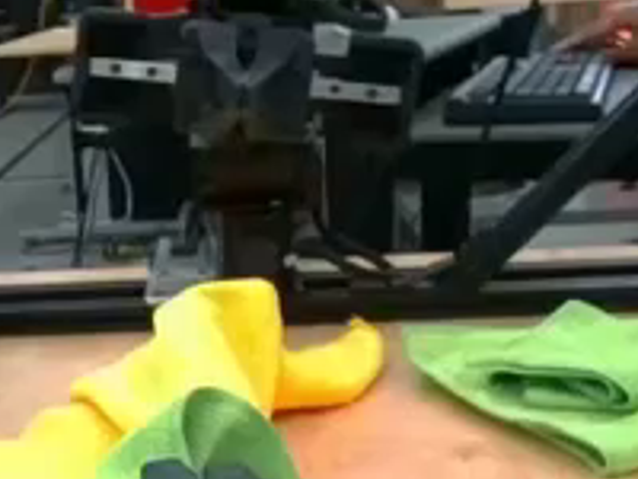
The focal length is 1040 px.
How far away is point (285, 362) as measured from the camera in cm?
60.7

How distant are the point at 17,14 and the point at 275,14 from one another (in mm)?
5607

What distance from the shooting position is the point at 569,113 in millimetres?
1145

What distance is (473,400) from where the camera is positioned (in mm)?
600

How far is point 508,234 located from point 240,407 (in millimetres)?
387

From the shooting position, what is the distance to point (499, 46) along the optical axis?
165.9 cm

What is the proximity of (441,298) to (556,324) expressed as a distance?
0.314 ft

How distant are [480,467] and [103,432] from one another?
0.19m

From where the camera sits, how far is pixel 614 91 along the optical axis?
48.50 inches

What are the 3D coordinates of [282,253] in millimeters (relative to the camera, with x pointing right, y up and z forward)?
(-29, -11, 762)

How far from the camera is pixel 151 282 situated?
0.79m

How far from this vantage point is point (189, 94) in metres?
0.56

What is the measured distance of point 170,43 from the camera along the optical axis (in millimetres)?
580

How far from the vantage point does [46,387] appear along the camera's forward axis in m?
0.65

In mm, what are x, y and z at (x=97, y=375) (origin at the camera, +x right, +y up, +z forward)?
(-112, -68, 511)

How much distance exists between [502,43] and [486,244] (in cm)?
96.7

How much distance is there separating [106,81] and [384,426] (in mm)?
248

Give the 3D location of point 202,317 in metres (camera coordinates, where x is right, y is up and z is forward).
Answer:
(-0.061, -0.040, 0.534)
